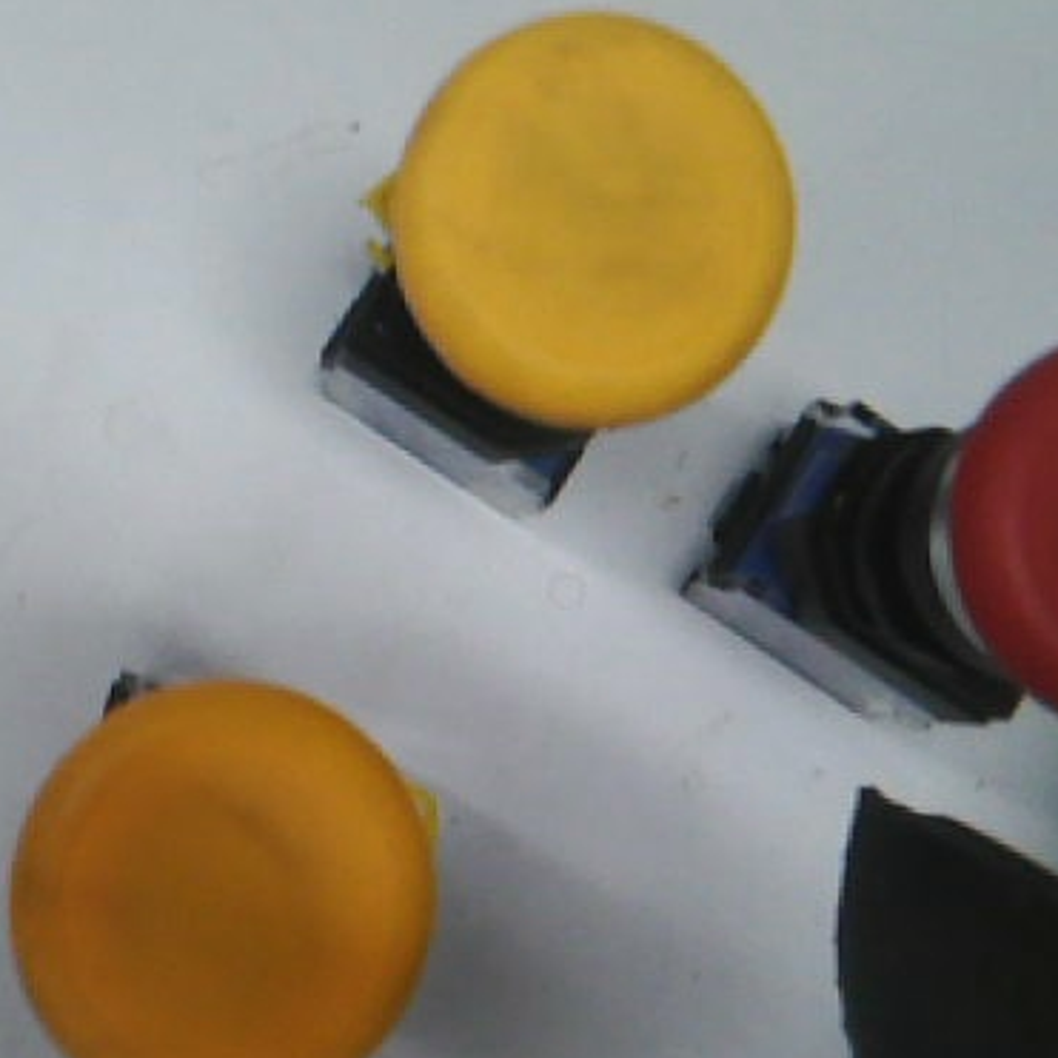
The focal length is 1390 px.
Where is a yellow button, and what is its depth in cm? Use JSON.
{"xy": [226, 882], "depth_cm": 12.4}
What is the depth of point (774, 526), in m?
0.18
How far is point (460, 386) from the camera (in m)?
0.16
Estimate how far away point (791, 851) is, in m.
0.21
